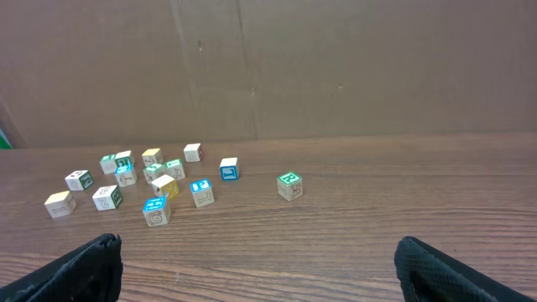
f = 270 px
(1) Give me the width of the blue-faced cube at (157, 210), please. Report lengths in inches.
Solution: Looks like 1.4 inches.
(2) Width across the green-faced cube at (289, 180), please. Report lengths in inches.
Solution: I'd estimate 1.5 inches.
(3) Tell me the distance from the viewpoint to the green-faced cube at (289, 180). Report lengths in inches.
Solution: It's roughly 16.4 inches from the lens.
